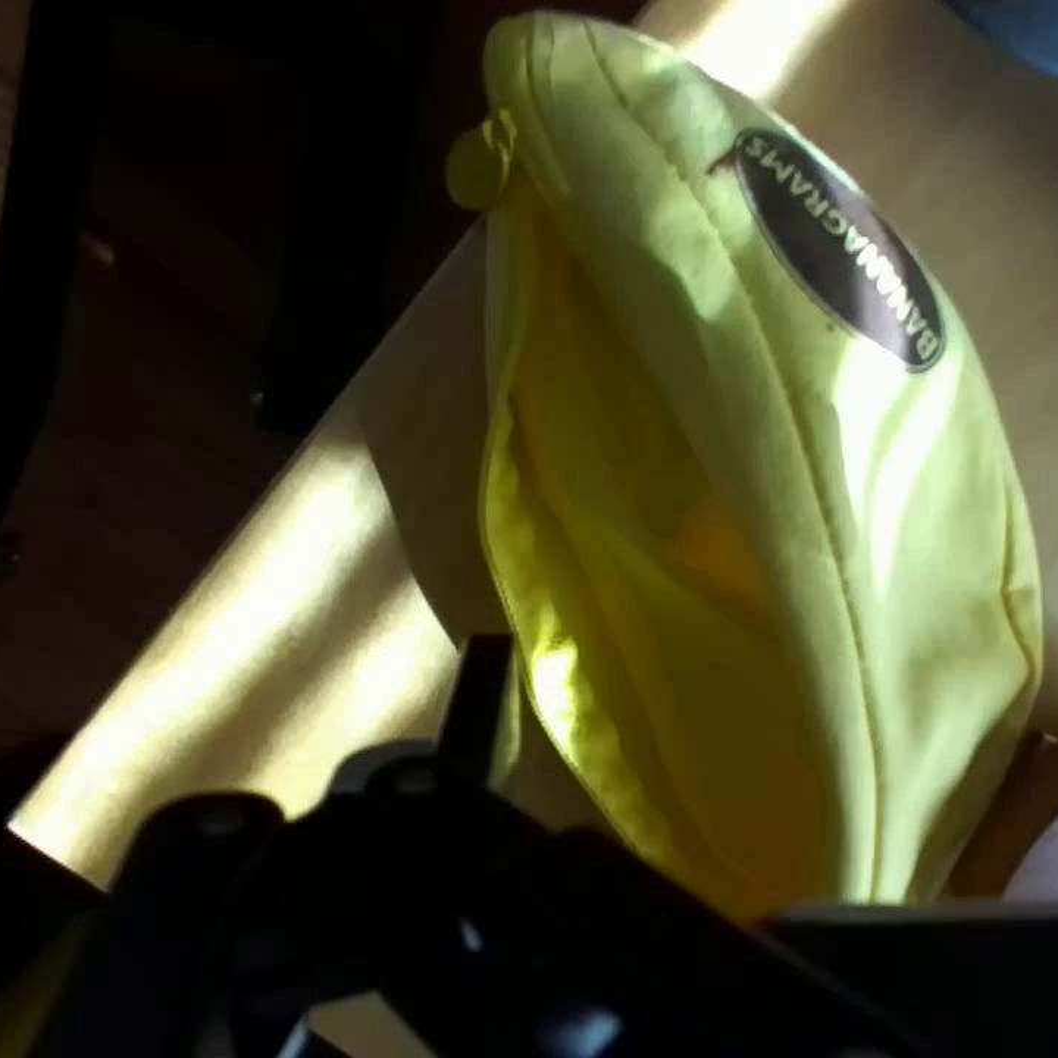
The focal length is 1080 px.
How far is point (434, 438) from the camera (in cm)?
22.8
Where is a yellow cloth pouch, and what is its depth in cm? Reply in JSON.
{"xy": [756, 516], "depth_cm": 18.6}
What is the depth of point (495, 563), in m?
0.21
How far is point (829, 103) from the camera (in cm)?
22.1
